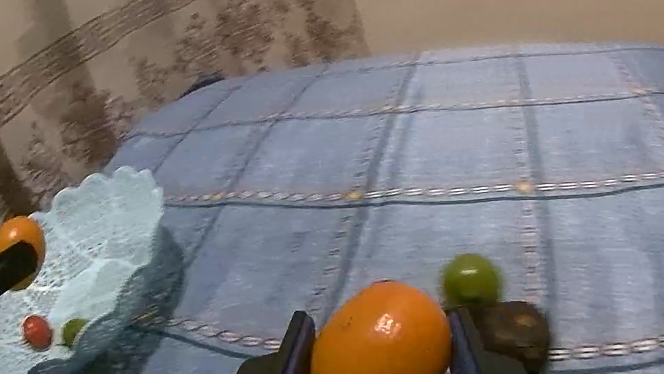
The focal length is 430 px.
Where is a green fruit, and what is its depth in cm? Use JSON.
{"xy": [470, 276], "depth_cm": 21.1}
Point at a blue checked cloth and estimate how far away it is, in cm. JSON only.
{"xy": [523, 186], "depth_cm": 29.2}
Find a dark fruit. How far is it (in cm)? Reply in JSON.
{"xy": [515, 331], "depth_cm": 18.7}
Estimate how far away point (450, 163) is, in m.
0.330
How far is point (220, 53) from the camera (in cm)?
70.5
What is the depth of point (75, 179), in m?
0.477
